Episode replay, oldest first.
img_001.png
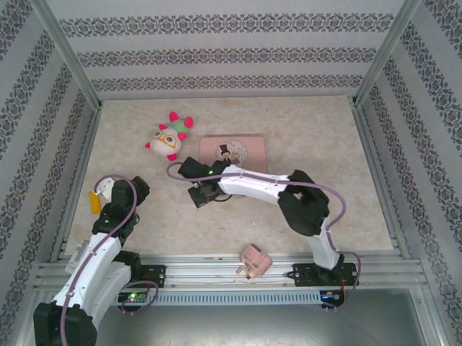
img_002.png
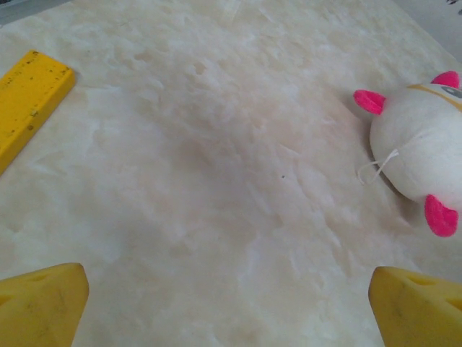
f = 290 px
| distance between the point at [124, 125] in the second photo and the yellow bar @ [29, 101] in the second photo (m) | 0.06 |
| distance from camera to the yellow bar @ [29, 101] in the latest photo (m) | 0.17 |
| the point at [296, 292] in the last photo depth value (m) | 0.20 |
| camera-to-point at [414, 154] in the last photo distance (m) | 0.23 |
